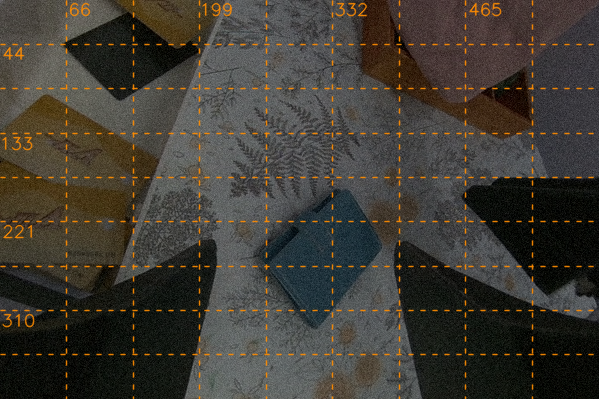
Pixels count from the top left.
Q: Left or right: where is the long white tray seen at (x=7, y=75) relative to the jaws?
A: Left
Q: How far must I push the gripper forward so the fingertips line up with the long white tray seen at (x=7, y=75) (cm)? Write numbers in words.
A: Twelve centimetres
